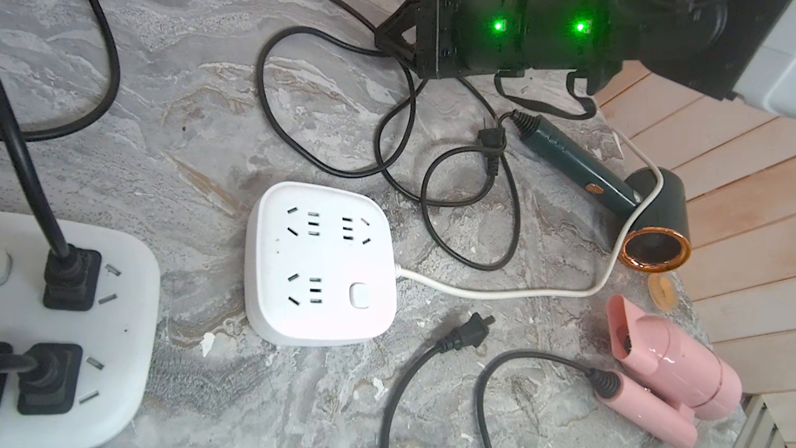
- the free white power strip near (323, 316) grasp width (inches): 3.9
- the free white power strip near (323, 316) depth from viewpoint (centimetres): 25.6
